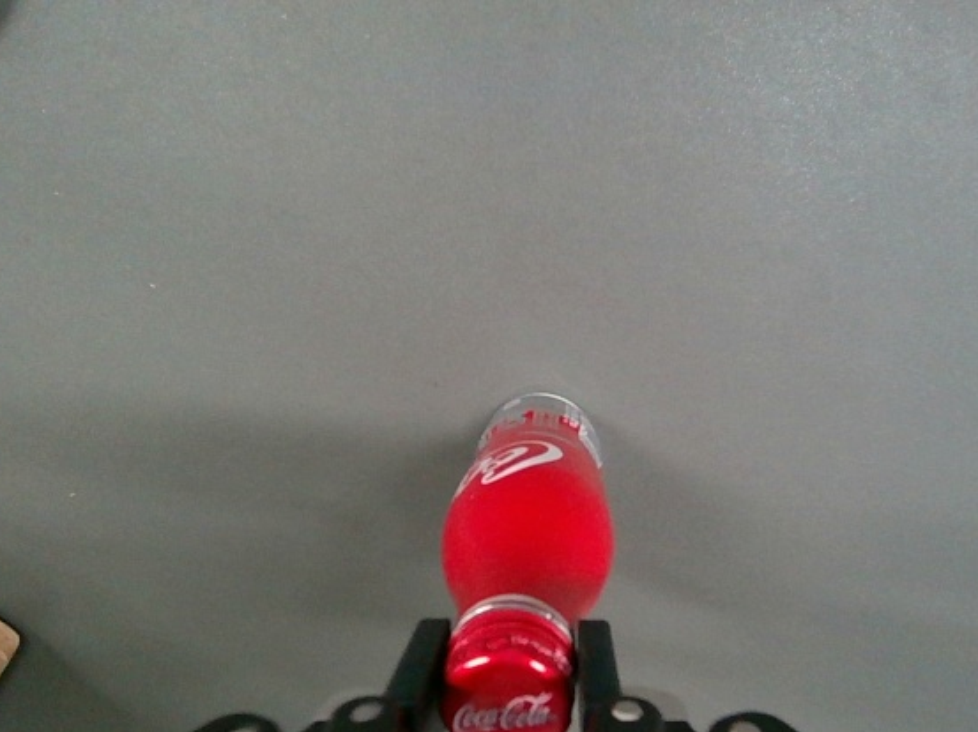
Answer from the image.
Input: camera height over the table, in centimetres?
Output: 29.9
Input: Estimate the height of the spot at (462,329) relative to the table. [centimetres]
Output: 0.0
